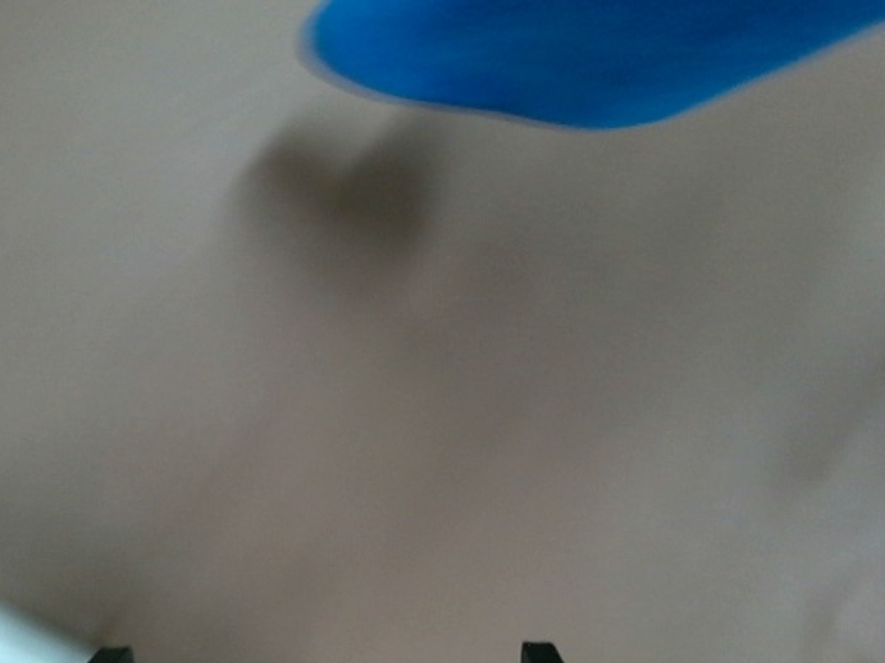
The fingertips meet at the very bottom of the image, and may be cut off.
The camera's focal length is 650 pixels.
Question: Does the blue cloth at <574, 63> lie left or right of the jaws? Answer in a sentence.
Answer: With respect to the fingers, the blue cloth at <574, 63> is located on the right.

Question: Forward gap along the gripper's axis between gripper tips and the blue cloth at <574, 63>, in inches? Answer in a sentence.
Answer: Only counting the approach direction, the blue cloth at <574, 63> is forward of the fingertip plane by 2.7 in.

